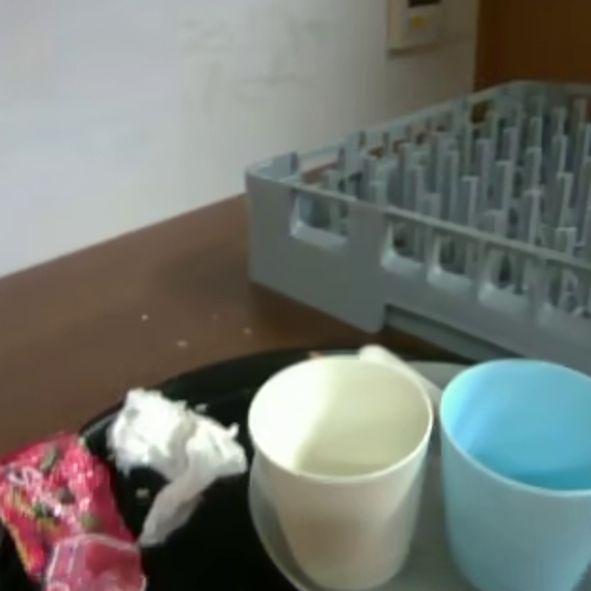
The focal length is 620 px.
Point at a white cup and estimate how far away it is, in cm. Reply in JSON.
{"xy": [340, 411], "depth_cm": 29.0}
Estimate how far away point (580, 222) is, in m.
0.623
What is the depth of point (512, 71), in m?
1.027
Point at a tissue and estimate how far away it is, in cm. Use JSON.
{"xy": [167, 440], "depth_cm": 35.5}
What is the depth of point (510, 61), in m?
1.024
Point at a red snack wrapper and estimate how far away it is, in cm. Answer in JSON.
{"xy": [78, 550], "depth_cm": 29.7}
